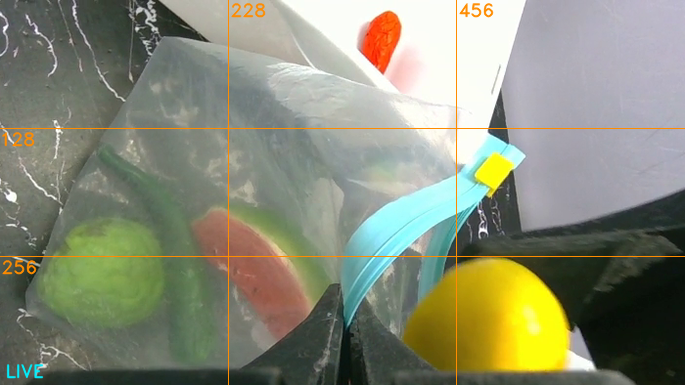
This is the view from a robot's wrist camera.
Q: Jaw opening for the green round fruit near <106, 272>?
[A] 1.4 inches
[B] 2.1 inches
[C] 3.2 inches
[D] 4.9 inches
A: C
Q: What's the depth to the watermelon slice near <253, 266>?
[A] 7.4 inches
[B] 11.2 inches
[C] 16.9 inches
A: B
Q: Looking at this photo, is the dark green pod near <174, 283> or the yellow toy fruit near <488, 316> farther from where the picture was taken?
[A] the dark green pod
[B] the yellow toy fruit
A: A
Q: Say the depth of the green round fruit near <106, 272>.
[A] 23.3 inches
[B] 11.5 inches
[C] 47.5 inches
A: B
